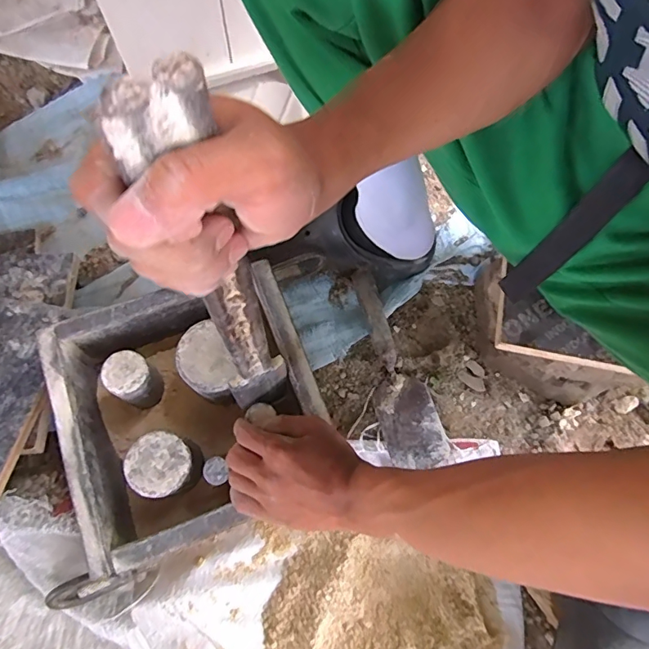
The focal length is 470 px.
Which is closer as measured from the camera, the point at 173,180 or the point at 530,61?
the point at 173,180

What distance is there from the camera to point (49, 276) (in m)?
0.583

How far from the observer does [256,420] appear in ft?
1.442

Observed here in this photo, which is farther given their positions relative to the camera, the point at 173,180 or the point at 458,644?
the point at 458,644

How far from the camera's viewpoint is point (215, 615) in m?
0.476

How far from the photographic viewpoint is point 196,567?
1.613 feet

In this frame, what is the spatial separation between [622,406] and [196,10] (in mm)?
627

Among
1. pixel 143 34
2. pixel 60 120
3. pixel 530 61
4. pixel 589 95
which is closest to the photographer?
pixel 530 61

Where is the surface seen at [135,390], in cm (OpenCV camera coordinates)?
(-18.1, 6.3, 45.1)

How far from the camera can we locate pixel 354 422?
56.9 cm

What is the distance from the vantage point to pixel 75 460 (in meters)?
0.425

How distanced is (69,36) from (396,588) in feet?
2.988

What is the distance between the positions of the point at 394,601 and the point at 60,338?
430 mm

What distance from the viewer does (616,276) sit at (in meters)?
0.339

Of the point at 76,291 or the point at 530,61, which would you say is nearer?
the point at 530,61

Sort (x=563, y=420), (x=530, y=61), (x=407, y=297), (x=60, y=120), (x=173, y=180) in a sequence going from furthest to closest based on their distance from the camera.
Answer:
1. (x=60, y=120)
2. (x=407, y=297)
3. (x=563, y=420)
4. (x=530, y=61)
5. (x=173, y=180)

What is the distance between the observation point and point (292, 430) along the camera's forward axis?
42.0cm

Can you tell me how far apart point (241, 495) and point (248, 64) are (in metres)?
0.427

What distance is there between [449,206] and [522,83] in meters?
0.390

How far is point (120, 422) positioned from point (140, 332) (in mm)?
99

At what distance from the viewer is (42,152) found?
0.686 m

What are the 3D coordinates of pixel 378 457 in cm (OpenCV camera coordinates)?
(6.2, 15.4, 54.6)

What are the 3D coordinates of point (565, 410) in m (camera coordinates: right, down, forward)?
(0.288, 0.103, 0.565)
